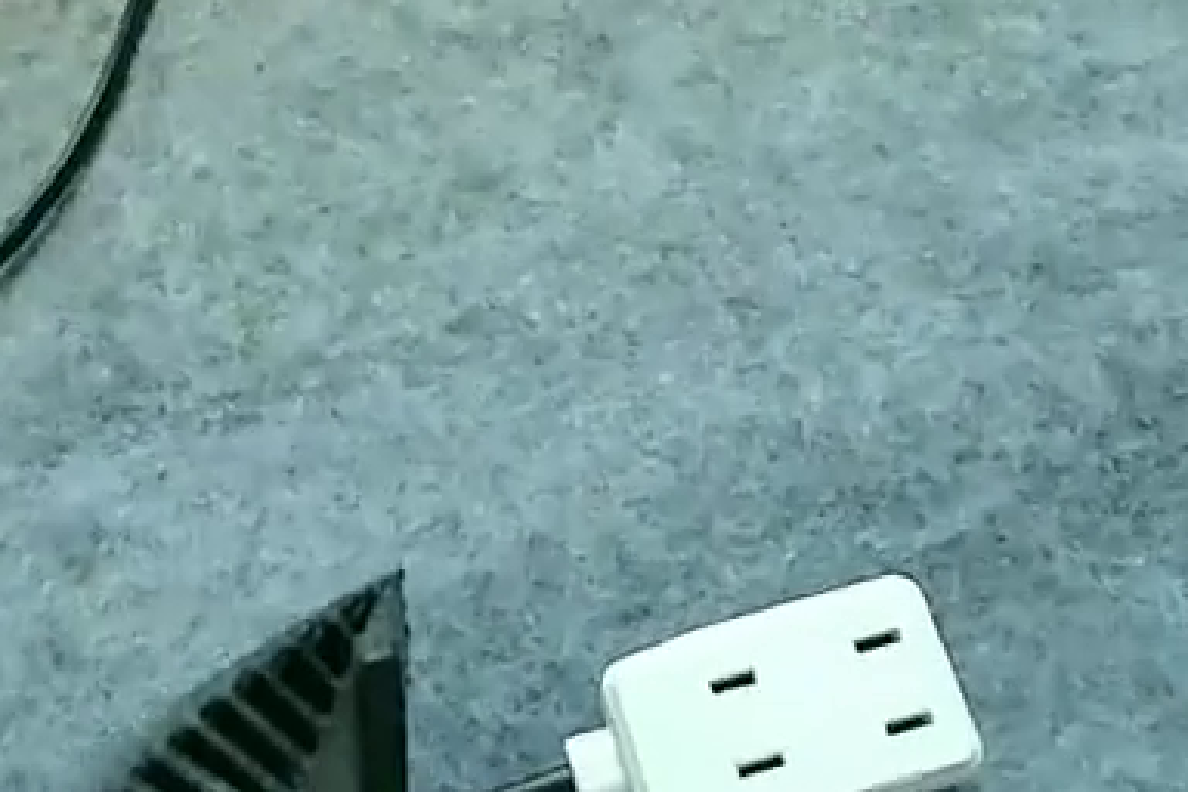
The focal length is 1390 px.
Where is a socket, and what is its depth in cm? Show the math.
Location: (790, 719)
Edge pixels: (570, 782), (953, 670)
Apparent span = sqrt((953 - 570)^2 + (782 - 670)^2) = 399 px
Actual span ≈ 5.8 cm
Depth = focal length * actual span / apparent span = 1390 * 5.8 / 399 = 20.2 cm
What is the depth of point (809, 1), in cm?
26.9
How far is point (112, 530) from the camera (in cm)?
24.3
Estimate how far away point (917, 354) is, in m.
0.237
